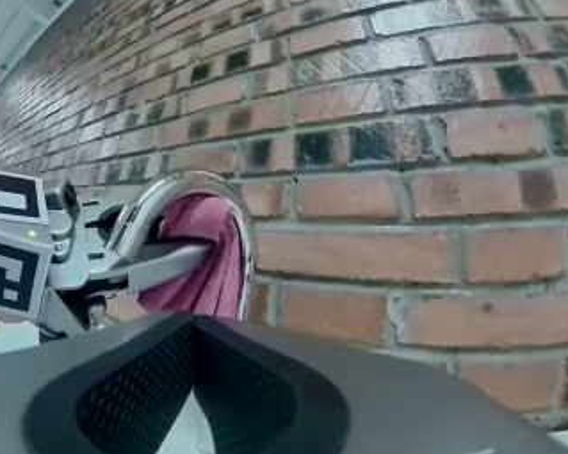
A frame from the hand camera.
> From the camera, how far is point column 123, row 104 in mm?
487
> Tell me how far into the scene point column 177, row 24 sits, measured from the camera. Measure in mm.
477
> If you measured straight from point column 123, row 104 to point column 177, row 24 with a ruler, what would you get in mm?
233
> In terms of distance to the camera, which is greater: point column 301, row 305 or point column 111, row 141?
point column 111, row 141
